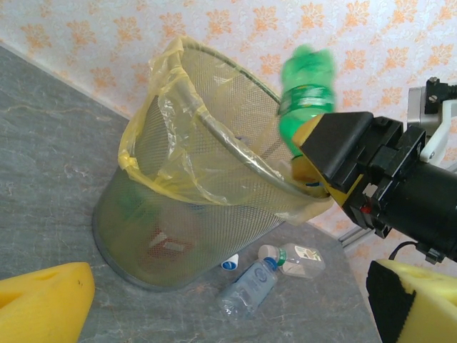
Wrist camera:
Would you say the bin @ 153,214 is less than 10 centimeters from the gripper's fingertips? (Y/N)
N
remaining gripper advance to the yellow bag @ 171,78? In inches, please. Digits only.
7.9
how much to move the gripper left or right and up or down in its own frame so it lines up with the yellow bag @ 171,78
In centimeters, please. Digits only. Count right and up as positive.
(-5.3, 3.7)
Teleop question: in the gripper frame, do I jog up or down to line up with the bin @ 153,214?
down
